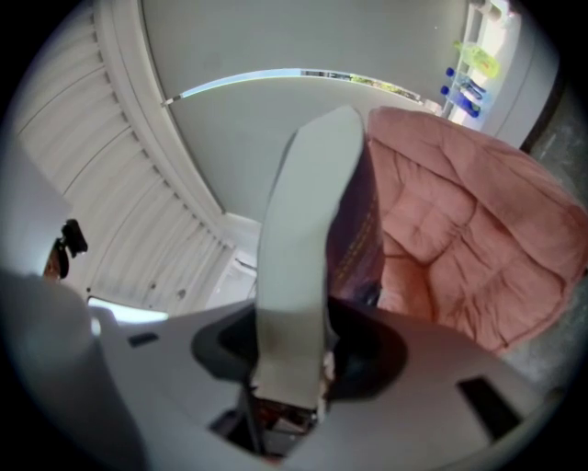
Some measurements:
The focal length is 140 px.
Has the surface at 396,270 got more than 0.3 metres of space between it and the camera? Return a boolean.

true

